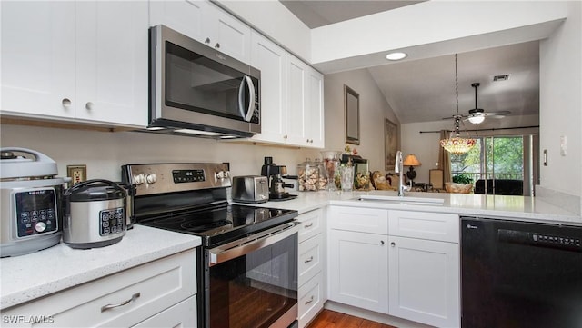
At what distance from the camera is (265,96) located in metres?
2.01

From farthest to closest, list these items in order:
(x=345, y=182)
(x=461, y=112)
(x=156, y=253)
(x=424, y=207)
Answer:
(x=461, y=112) → (x=345, y=182) → (x=424, y=207) → (x=156, y=253)

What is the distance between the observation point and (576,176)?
5.32ft

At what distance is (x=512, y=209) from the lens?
1.71 metres

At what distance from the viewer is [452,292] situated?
1797mm

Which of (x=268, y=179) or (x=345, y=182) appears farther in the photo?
(x=345, y=182)

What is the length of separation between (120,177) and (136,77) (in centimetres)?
50

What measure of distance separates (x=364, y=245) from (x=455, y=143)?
407cm

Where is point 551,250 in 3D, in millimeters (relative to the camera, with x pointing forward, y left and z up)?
(1541, -1376, -456)

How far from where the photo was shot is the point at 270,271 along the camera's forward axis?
1.50 m

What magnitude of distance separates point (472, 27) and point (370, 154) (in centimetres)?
379

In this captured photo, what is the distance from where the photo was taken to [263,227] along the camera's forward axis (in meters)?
1.42

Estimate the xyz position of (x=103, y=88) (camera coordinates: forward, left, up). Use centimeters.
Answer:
(109, 70, 28)

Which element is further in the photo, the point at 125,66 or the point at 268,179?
the point at 268,179

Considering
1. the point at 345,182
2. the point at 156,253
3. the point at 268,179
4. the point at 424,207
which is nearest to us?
the point at 156,253

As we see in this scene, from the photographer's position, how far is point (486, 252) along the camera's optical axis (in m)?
1.70

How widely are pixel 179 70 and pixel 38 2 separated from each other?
50 centimetres

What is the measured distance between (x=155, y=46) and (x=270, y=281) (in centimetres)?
122

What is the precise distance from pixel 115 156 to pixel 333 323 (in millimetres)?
1781

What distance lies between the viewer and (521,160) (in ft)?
22.9

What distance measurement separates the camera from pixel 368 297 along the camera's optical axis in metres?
2.06

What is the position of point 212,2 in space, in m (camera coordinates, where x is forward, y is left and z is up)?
(1.59, 0.43, 0.88)

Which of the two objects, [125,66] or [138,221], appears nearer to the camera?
[125,66]
